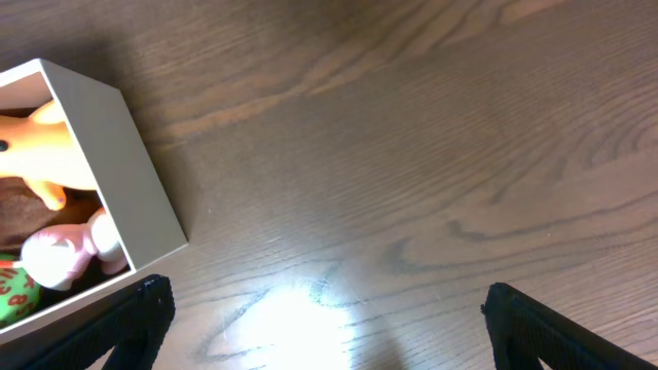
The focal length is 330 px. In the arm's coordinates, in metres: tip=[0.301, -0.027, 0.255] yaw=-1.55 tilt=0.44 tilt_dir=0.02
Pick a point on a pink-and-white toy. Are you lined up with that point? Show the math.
Pink-and-white toy: pixel (60, 248)
Where the gripper would land: (327, 218)
Offset right in the image: about -0.231 m
Offset up in the image: about -0.020 m
Image right, in the arm's axes = (cos(yaw), sin(yaw)) = (cos(-1.55), sin(-1.55)) = (0.021, -1.000)
Image up, in the arm's axes = (-sin(yaw), cos(yaw)) = (1.000, 0.021)
Move = offset right * image right + offset up * image up = -0.231 * (0.021, -1.000) + (-0.020) * (1.000, 0.021) = (-0.025, 0.231) m
Goal = tip + move = (0.301, -0.027) + (-0.025, 0.231) = (0.276, 0.204) m
Distance to move = sqrt((-0.025)^2 + 0.231^2) = 0.232 m
Lined up (within 0.02 m)? 0.232 >= 0.02, so no
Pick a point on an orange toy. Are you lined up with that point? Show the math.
Orange toy: pixel (42, 157)
Where the gripper would land: (327, 218)
Offset right in the image: about -0.252 m
Offset up in the image: about 0.058 m
Image right, in the arm's axes = (cos(yaw), sin(yaw)) = (cos(-1.55), sin(-1.55)) = (0.021, -1.000)
Image up, in the arm's axes = (-sin(yaw), cos(yaw)) = (1.000, 0.021)
Move = offset right * image right + offset up * image up = -0.252 * (0.021, -1.000) + 0.058 * (1.000, 0.021) = (0.053, 0.253) m
Goal = tip + move = (0.301, -0.027) + (0.053, 0.253) = (0.354, 0.226) m
Distance to move = sqrt(0.053^2 + 0.253^2) = 0.258 m
Lined up (within 0.02 m)? 0.258 >= 0.02, so no
